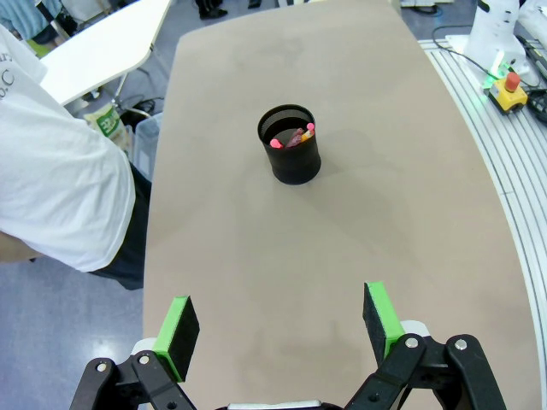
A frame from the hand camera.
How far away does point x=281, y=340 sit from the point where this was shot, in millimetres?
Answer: 404 millimetres
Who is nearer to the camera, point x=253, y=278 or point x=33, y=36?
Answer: point x=253, y=278
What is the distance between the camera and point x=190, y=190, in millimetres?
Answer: 539 millimetres
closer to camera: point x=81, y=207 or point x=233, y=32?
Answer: point x=81, y=207
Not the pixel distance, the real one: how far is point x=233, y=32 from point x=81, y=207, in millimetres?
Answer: 577 millimetres
